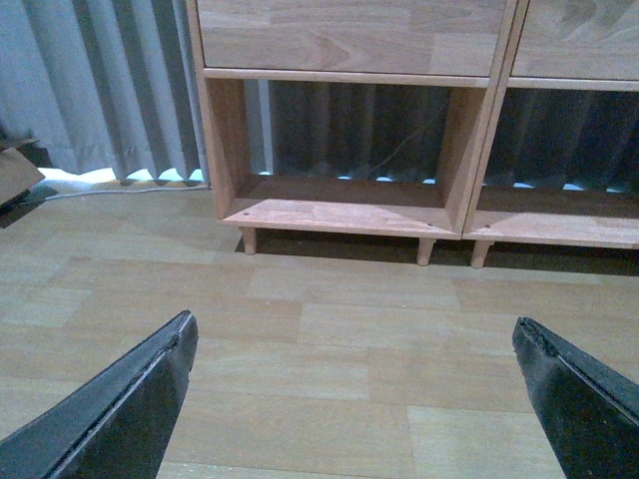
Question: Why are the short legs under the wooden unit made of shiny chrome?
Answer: They aren't chrome; they look wooden.

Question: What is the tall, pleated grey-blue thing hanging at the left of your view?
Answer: It is a curtain.

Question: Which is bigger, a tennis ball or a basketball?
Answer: A basketball is bigger than a tennis ball.

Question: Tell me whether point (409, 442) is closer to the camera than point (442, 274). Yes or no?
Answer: Yes

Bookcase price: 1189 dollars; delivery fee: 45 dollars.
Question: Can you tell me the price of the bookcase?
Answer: The bookcase costs 1189 dollars.

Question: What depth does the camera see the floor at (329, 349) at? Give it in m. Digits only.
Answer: 0.788

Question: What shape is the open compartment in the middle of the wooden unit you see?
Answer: The open compartment is rectangular.

